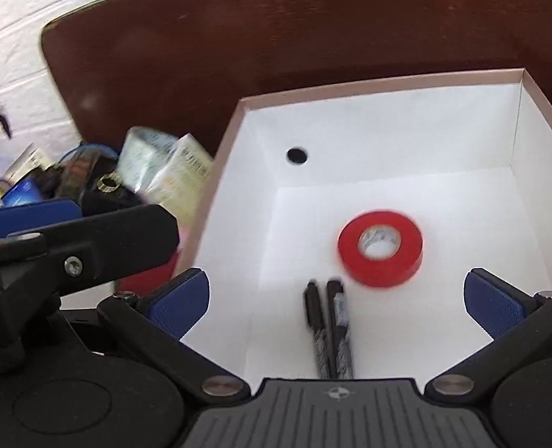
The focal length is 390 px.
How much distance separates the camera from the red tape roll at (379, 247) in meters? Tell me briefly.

The camera is separated from the red tape roll at (379, 247) by 0.341 metres.

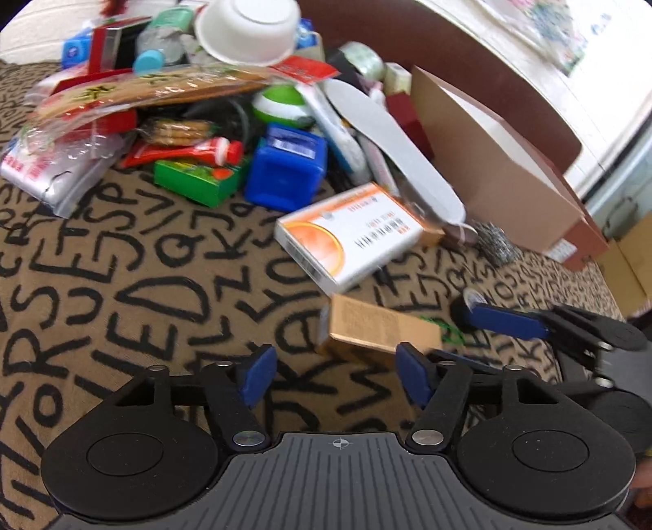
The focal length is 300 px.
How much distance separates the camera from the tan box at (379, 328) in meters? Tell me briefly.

The camera is separated from the tan box at (379, 328) by 0.186 metres.

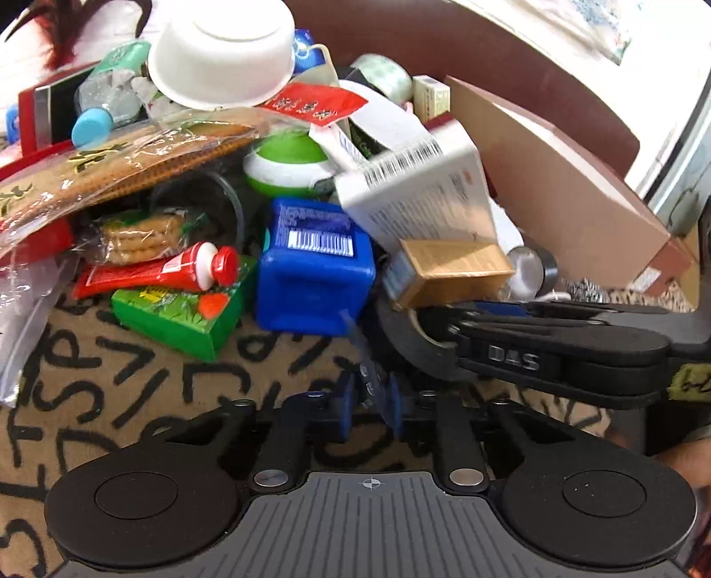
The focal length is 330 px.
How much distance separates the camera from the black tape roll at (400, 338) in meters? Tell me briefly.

The camera is separated from the black tape roll at (400, 338) by 0.174 metres.

